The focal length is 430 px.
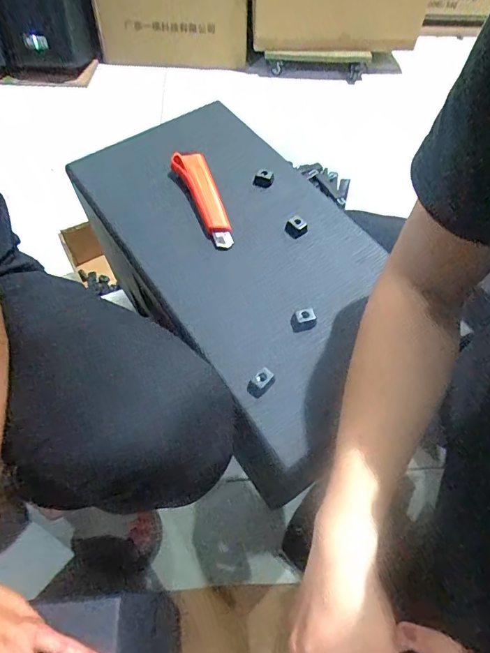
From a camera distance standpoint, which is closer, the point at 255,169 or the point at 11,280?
the point at 11,280

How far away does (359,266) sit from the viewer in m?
0.48

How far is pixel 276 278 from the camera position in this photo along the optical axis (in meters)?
0.48

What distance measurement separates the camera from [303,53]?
1749mm

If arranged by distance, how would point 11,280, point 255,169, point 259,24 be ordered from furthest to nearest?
1. point 259,24
2. point 255,169
3. point 11,280

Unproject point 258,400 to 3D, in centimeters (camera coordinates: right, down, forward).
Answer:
(1.3, 6.9, 40.6)

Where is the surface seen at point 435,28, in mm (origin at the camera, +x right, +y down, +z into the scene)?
(786, -1230, 1784)

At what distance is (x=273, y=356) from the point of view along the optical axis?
1.386ft

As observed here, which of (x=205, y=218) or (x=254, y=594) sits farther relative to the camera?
(x=254, y=594)

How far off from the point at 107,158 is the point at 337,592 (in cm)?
54.8

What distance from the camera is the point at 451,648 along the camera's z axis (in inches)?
15.77

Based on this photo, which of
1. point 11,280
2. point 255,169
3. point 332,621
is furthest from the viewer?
point 255,169

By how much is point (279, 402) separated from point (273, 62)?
1.67m

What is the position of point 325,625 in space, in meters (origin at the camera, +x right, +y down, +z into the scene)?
(0.058, 0.215, 0.310)

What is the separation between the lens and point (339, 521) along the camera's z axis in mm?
321

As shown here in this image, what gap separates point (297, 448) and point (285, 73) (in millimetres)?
1698

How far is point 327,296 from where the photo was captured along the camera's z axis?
468 millimetres

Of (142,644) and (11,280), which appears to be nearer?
(142,644)

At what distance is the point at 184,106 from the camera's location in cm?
187.9

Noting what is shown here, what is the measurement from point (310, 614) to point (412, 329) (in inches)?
9.18

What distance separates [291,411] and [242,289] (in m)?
0.15

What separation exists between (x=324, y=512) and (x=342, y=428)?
0.07 m

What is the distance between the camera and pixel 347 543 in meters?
0.31
